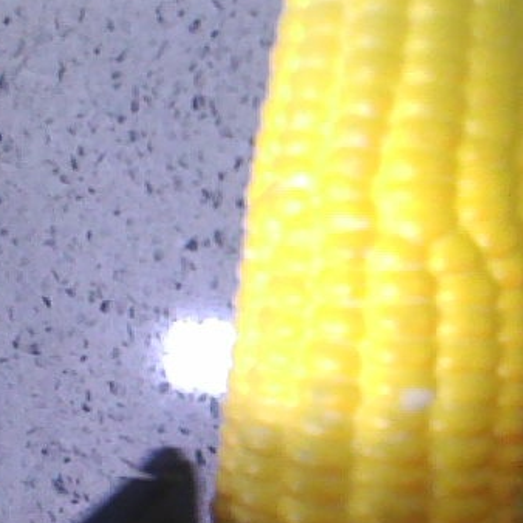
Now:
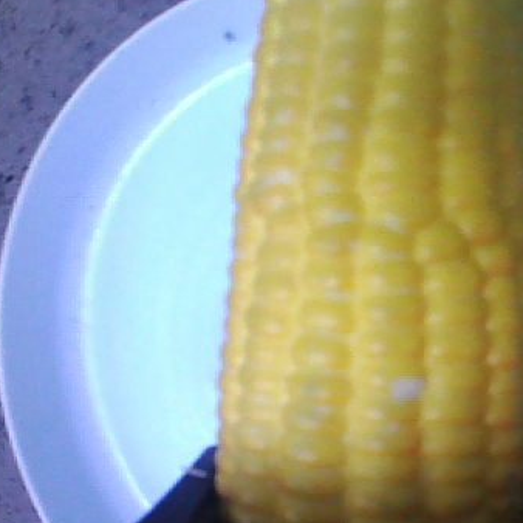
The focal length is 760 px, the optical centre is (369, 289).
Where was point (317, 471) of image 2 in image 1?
moved
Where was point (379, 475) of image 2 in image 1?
moved
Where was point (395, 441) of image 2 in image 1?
moved
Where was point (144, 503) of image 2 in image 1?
out of view
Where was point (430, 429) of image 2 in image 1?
moved
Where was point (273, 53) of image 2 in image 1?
moved
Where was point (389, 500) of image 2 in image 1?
moved
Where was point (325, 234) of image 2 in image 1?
moved
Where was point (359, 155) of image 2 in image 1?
moved
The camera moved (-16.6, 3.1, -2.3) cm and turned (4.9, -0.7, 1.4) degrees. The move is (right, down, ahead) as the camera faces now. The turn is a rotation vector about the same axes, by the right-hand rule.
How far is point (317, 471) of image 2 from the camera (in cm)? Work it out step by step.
Same point in image 1: it moved, so can't triangulate
Depth by eye ≈ 8.1 cm
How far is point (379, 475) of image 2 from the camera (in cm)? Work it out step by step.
Same point in image 1: it moved, so can't triangulate
Depth by eye ≈ 8.0 cm
